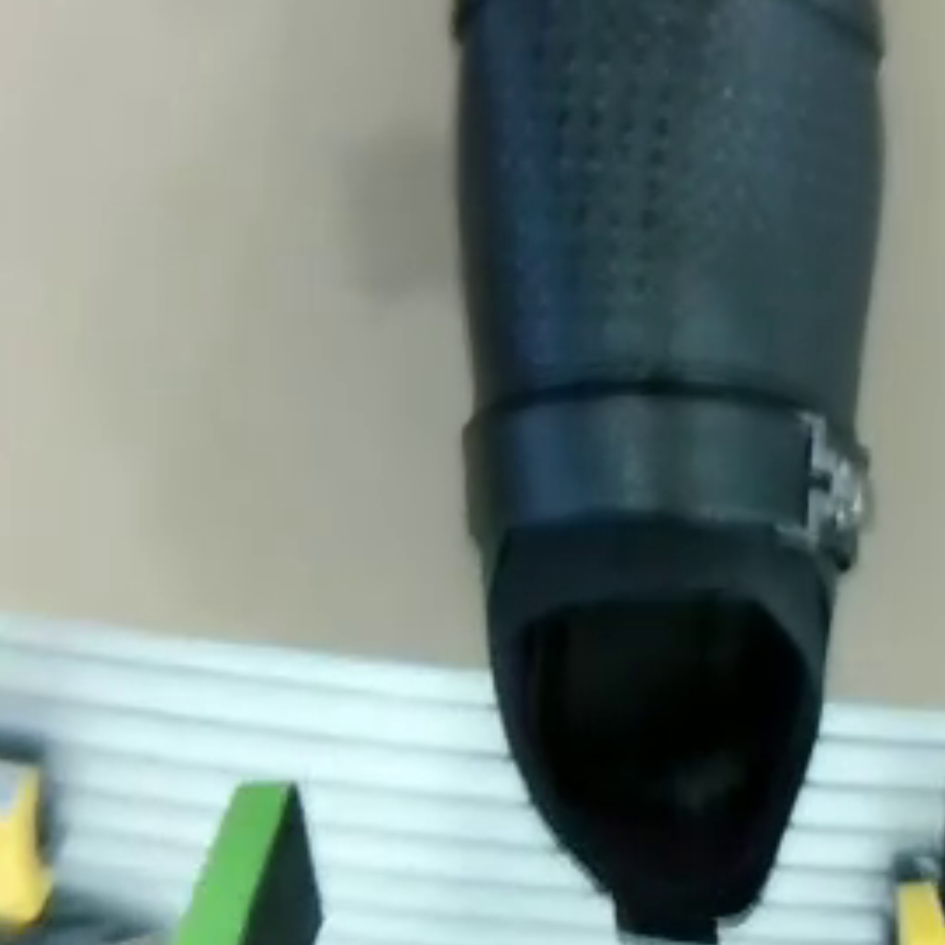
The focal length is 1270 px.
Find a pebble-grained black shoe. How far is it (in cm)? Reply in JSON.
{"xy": [670, 152], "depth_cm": 21.6}
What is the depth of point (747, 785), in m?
0.264
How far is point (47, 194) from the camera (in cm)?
27.5
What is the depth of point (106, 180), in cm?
27.4
